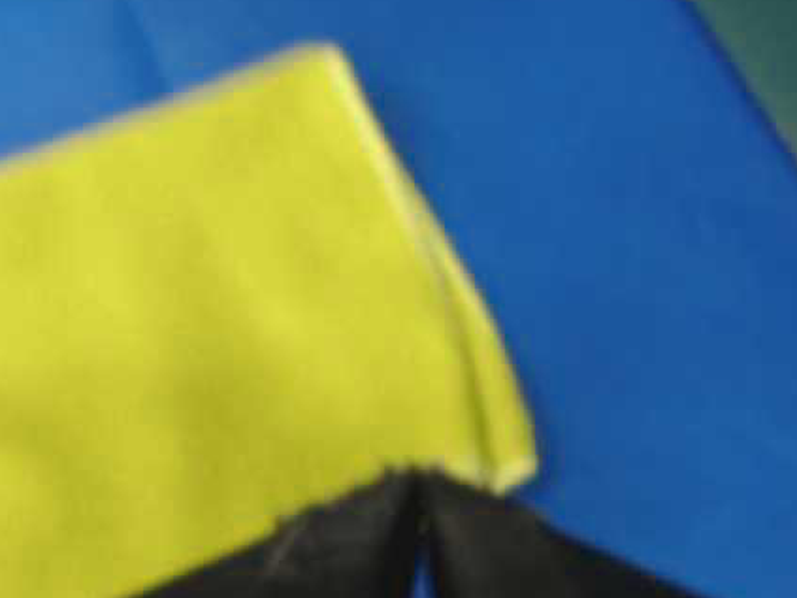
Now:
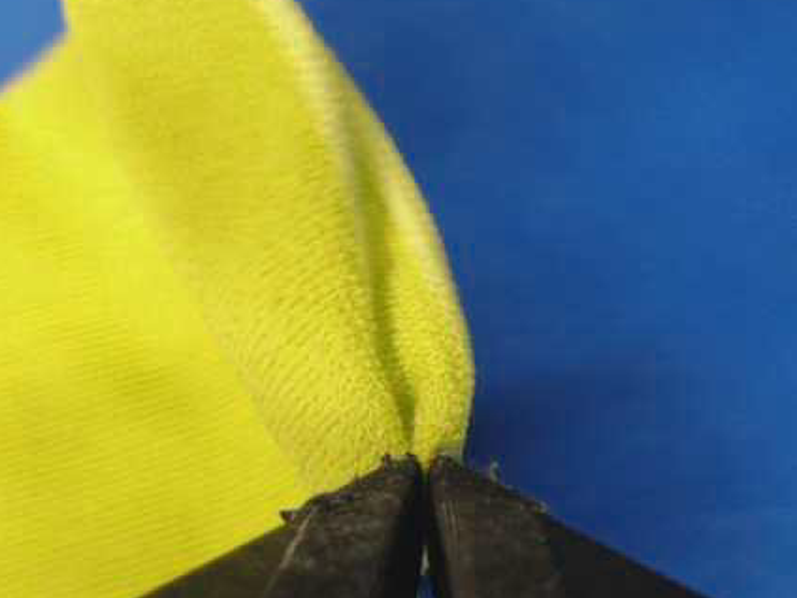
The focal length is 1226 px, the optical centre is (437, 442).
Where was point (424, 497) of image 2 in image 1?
on the gripper
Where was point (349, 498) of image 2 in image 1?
on the gripper
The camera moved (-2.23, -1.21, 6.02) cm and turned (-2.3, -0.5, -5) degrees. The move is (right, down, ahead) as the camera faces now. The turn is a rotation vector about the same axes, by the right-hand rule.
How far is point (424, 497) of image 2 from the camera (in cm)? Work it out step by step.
Match in image 1: it moves with the camera, so can't triangulate
Depth by eye ≈ 14.5 cm
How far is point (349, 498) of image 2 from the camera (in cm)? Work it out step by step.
Match in image 1: it moves with the camera, so can't triangulate
Depth by eye ≈ 13.4 cm
